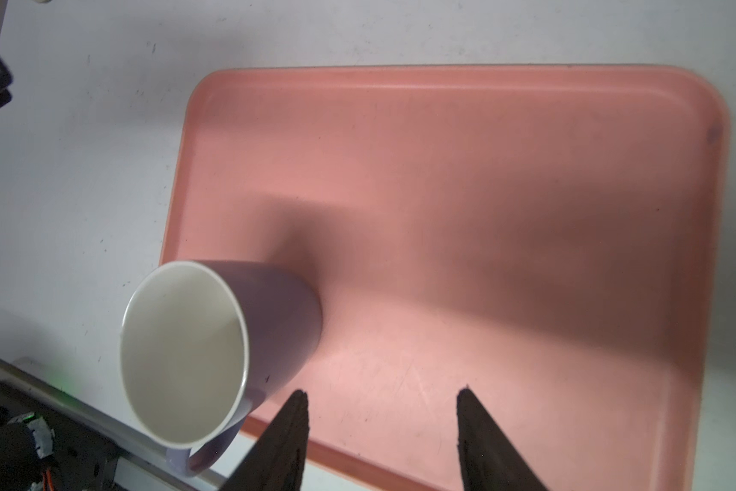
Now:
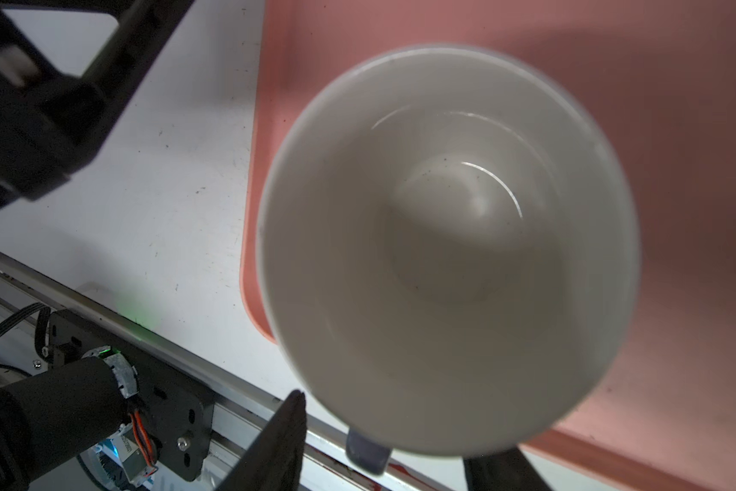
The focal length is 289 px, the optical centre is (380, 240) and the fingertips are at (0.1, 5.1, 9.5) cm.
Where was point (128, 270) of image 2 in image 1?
[61, 346]
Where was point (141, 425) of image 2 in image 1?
[50, 482]
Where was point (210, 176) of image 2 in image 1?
[134, 273]
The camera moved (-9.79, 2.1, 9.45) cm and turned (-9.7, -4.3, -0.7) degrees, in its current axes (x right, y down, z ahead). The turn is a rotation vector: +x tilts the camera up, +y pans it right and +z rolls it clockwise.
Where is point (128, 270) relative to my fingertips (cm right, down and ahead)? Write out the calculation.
Same point in image 1: (61, 346)
Lens distortion: small, but non-square pixels can throw off triangulation
Depth by eye ~ 24.3 cm
Right of the camera ~ -21.3 cm
Down from the camera ~ 2.4 cm
From the fingertips = (right, down, depth) - fingertips = (-21.3, 2.4, 24.3) - (0.1, 5.1, 9.5) = (-21.4, -2.7, 14.8) cm
Between the fingers? no
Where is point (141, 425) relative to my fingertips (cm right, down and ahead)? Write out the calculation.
Same point in image 1: (50, 482)
Lens distortion: small, but non-square pixels can throw off triangulation
Depth by eye ~ 22.6 cm
Right of the camera ~ -18.9 cm
Down from the camera ~ 13.6 cm
From the fingertips = (right, down, depth) - fingertips = (-18.9, 13.6, 22.6) - (0.1, 5.1, 9.5) = (-19.0, 8.5, 13.1) cm
Between the fingers? no
